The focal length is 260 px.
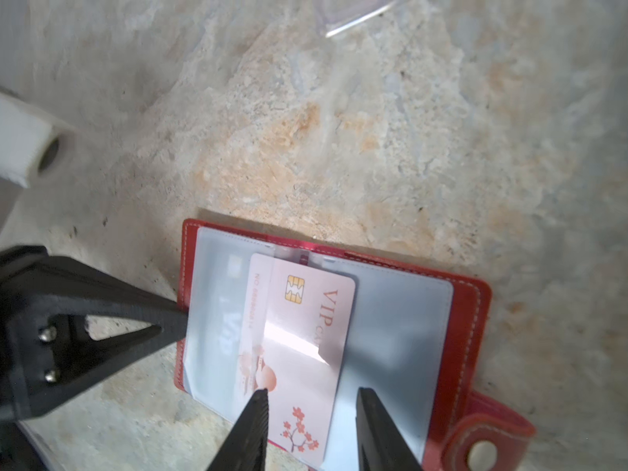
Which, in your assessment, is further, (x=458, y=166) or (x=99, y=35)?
(x=99, y=35)

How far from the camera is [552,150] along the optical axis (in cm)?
9.5

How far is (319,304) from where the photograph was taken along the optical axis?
0.12m

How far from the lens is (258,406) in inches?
3.18

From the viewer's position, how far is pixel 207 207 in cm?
16.6

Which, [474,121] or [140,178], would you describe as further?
[140,178]

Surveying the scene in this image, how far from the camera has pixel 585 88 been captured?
9.3 centimetres

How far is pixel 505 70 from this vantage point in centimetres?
10.2

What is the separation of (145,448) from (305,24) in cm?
28.2

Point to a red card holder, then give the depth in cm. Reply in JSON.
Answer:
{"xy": [229, 326], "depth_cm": 14.3}

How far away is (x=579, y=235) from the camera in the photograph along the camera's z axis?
0.09 m

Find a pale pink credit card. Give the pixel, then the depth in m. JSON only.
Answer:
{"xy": [307, 326], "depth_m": 0.122}

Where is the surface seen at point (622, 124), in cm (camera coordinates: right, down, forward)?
(9.8, -3.3, 8.8)

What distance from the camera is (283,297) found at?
0.423 feet

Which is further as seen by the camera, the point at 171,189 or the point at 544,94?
the point at 171,189

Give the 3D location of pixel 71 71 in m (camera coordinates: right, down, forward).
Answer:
(-0.210, -0.133, 0.239)

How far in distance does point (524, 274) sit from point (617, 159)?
43mm

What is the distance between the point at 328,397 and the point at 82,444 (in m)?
0.27

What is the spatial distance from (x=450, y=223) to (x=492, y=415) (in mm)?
67
